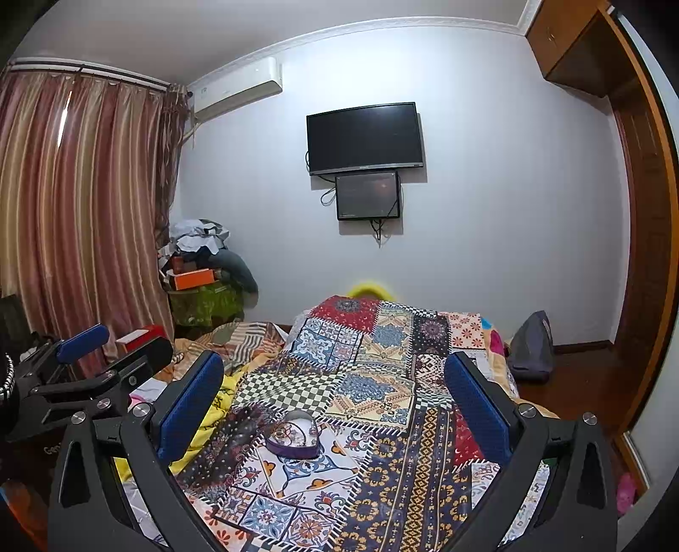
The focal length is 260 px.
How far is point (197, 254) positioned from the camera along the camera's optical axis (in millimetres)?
1656

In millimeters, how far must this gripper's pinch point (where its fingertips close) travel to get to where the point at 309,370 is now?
679

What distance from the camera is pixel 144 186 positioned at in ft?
5.33

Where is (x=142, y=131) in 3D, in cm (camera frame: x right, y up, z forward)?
(-159.2, 125.9, 150.8)

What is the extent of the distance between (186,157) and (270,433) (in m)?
2.48

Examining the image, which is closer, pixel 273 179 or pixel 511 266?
pixel 511 266

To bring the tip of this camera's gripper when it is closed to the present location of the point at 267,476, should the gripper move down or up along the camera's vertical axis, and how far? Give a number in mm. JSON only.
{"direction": "down", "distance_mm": 279}

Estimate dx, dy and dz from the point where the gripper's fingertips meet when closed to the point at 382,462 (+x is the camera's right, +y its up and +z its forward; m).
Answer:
(0.088, -0.277, 0.238)

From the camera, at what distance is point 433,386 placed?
25.43 inches

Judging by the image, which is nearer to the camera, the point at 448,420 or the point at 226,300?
the point at 448,420

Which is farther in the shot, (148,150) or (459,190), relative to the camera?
(148,150)

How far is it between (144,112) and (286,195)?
5.229 ft

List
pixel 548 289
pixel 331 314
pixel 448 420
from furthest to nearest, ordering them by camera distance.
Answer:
1. pixel 548 289
2. pixel 331 314
3. pixel 448 420

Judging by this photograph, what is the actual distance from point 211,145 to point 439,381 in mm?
2323

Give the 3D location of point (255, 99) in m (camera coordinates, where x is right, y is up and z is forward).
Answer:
(-0.604, 1.454, 1.671)

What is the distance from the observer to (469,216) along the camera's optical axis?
56.04 inches

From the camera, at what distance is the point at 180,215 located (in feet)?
6.95

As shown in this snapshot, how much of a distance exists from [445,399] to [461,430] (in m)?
0.12

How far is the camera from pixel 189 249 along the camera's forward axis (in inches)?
65.09

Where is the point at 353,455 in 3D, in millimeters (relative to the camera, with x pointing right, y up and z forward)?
(40, -305, 383)

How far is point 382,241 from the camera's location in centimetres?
164.2

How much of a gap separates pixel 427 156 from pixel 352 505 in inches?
66.30

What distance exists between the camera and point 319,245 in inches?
70.21

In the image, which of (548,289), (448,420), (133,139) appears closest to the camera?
(448,420)

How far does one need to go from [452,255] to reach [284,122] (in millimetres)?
1493

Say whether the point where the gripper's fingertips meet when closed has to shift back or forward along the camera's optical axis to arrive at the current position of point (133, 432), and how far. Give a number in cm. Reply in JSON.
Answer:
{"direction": "back", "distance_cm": 7.5}

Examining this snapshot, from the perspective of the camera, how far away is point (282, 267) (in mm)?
1907
